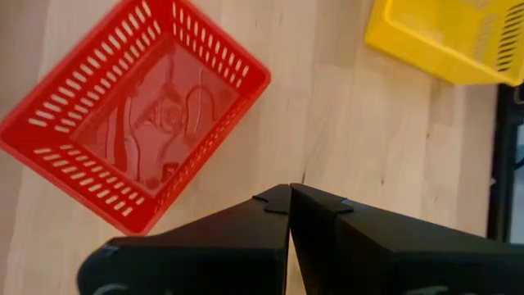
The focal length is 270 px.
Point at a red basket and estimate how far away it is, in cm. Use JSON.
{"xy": [128, 115], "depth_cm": 23.3}
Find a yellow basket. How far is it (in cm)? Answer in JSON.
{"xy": [455, 37], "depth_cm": 30.6}
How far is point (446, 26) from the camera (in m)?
0.304
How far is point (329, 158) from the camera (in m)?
0.275
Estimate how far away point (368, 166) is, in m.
0.285
